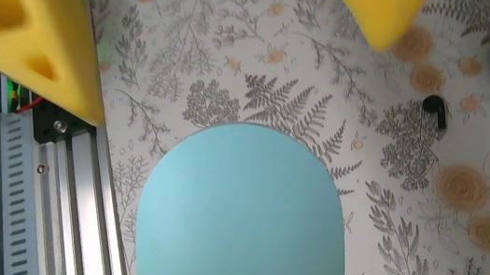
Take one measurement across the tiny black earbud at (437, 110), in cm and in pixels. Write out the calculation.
True span ≈ 2.6 cm
Endpoints: (427, 97), (445, 120)
Span in the image = √((445 - 427)² + (120 - 97)²) = 29 px
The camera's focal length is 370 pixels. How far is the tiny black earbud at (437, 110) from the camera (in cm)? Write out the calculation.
Distance from the camera = focal length · true span / span in the image = 370 · 2.6 / 29 = 33.2 cm
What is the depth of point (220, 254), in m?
0.07
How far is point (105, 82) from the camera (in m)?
0.41
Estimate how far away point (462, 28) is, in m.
0.34
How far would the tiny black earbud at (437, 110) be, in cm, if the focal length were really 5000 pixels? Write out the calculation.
Distance from the camera = focal length · true span / span in the image = 5000 · 2.6 / 29 = 448.3 cm
